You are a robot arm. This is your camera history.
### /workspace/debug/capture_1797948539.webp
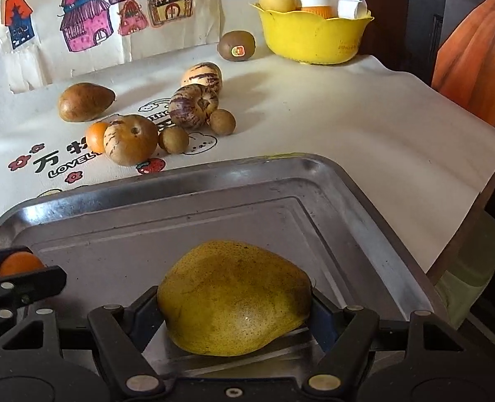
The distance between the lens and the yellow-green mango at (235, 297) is 108 mm.
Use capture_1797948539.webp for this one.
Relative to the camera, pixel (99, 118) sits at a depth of 362 mm.
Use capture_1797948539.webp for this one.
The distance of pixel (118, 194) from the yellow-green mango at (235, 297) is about 167 mm.
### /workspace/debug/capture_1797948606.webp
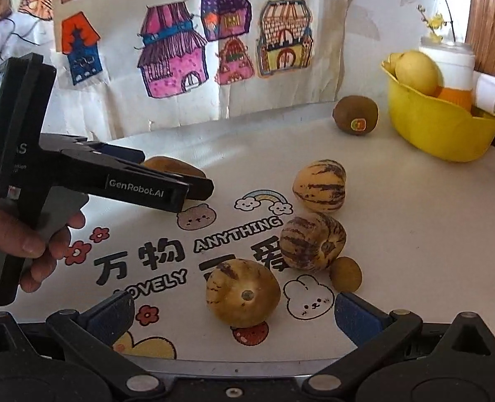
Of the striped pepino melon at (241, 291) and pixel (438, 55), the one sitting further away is pixel (438, 55).
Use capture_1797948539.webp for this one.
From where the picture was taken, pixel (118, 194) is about 237 mm away.
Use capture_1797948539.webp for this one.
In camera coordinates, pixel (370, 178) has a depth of 262 mm.
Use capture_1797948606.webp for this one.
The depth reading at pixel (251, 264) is 207 mm.
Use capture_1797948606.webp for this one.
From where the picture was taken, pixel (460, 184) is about 338 mm away.
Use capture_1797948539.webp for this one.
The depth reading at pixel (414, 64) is 658 mm.
